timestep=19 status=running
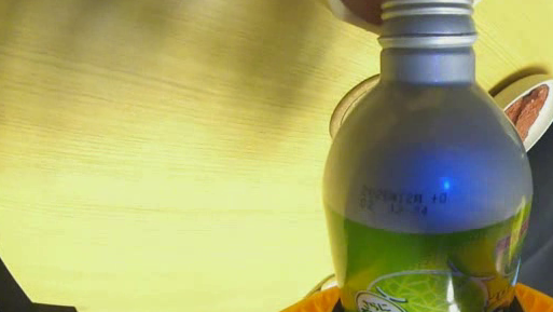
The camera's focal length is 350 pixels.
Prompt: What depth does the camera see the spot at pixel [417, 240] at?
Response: Roughly 8.1 cm

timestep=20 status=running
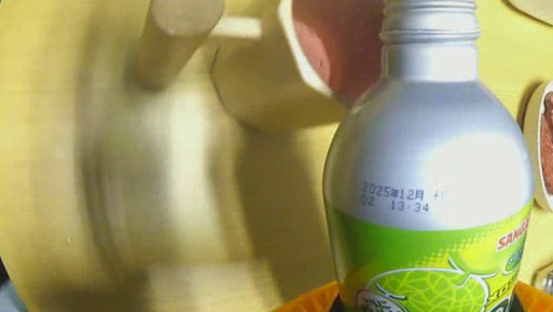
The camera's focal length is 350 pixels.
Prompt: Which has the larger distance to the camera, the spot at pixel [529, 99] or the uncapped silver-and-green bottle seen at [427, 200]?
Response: The spot at pixel [529, 99]

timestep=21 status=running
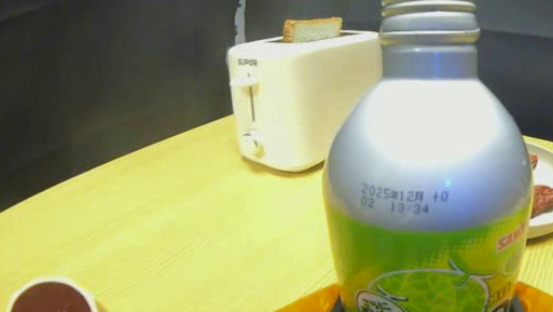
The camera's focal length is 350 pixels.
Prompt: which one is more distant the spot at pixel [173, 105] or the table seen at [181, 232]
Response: The spot at pixel [173, 105]

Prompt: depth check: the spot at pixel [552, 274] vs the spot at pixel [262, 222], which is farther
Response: The spot at pixel [262, 222]

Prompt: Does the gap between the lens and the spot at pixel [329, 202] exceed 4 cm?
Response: Yes

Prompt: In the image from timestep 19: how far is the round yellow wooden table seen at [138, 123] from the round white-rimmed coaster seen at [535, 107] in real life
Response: Roughly 48.5 cm

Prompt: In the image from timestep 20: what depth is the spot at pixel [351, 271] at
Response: Roughly 9.8 cm

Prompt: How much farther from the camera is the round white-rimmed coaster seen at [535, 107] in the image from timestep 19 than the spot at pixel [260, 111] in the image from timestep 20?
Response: 18.9 cm

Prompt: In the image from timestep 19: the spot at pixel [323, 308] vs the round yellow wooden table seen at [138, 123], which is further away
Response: The round yellow wooden table seen at [138, 123]

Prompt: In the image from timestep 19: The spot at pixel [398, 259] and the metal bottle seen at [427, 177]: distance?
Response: Roughly 2.8 cm

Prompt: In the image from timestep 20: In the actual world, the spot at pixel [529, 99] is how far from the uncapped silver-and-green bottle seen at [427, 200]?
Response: Roughly 43.1 cm

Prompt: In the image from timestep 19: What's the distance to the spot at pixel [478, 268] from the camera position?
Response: Roughly 8.0 cm

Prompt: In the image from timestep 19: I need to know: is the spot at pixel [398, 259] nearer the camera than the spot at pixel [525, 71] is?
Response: Yes

